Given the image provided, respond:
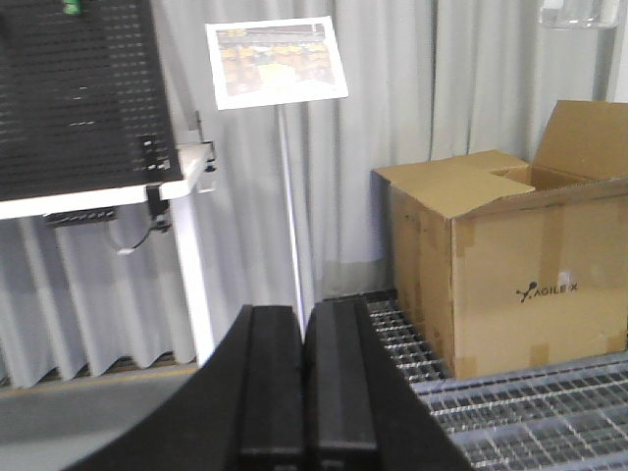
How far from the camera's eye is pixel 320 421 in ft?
0.248

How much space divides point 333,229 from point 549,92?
884 millimetres

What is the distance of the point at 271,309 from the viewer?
11.1cm

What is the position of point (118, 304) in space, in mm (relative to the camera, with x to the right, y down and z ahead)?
(-654, 321, 1712)

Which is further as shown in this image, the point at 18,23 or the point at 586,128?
the point at 586,128

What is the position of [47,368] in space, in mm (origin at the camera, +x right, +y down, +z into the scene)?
(-931, 563, 1769)

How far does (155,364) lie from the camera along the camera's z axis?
1.791 m

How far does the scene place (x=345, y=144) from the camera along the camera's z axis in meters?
1.726

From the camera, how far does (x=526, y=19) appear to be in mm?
1636

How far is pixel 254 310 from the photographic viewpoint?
11.1 cm

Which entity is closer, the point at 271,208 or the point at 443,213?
the point at 443,213

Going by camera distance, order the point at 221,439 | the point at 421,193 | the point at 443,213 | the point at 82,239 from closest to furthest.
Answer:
the point at 221,439 → the point at 443,213 → the point at 421,193 → the point at 82,239

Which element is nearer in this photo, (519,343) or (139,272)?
(519,343)

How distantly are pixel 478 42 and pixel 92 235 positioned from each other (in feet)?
4.803

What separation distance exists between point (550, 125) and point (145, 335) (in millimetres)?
1560

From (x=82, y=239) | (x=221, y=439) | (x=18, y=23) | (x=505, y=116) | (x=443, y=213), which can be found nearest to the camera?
(x=221, y=439)

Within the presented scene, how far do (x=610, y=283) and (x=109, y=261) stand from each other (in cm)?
151.2

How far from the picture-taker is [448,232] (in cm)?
117.9

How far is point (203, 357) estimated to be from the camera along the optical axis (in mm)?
1254

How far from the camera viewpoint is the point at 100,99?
2.900 ft

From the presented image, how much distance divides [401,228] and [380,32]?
2.167 ft

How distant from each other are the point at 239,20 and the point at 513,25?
92.8 cm

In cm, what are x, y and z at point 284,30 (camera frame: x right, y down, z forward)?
(-4.7, -42.2, 112.2)
